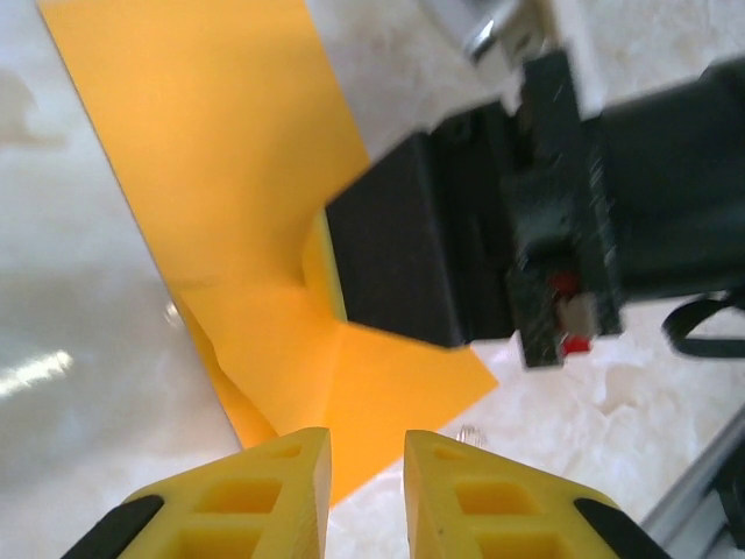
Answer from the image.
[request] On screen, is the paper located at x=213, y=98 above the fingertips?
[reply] Yes.
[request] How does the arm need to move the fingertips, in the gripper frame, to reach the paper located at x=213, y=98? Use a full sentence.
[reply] The three-part move needed to put the fingertips on the paper is 57 mm to the left, 60 mm up and 109 mm forward.
